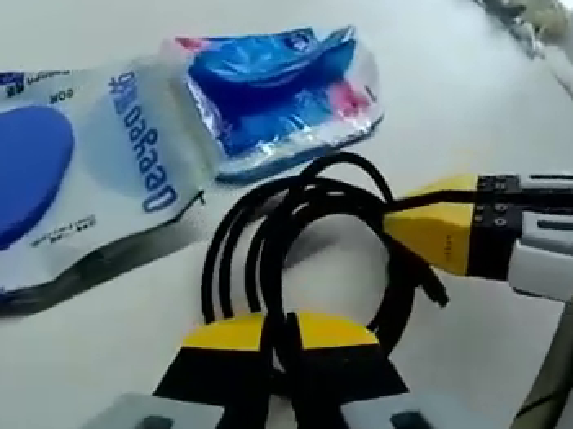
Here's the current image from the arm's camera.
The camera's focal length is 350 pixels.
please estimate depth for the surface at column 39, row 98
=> From the viewpoint of this photo, the surface at column 39, row 98 is 143 mm away.
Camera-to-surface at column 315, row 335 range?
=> Along the camera's viewing axis, the surface at column 315, row 335 is 98 mm out.
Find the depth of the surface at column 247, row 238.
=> The range from the camera to the surface at column 247, row 238 is 168 mm.
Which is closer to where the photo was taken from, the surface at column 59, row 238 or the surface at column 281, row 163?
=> Between the surface at column 59, row 238 and the surface at column 281, row 163, the one more in the foreground is the surface at column 59, row 238.
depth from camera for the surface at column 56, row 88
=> Looking through the camera, the surface at column 56, row 88 is about 147 mm away.
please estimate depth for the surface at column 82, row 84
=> The surface at column 82, row 84 is at a depth of 154 mm.
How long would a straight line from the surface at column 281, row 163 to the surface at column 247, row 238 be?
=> The straight-line distance between the surface at column 281, row 163 and the surface at column 247, row 238 is 51 mm.
